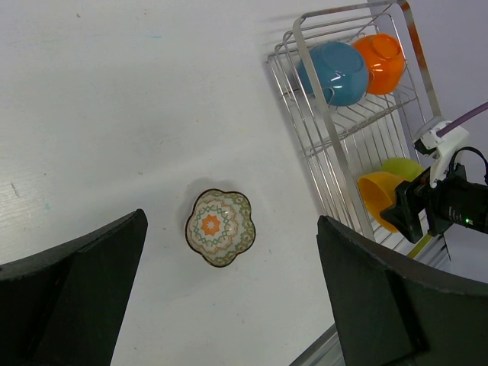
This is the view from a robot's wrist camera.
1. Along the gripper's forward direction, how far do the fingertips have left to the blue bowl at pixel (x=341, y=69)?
32.8cm.
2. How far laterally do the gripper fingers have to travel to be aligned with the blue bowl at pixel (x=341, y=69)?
Right: 14.5cm.
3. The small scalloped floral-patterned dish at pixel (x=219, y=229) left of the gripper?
Yes.
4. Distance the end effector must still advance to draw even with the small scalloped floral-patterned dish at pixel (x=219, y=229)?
13.2cm.
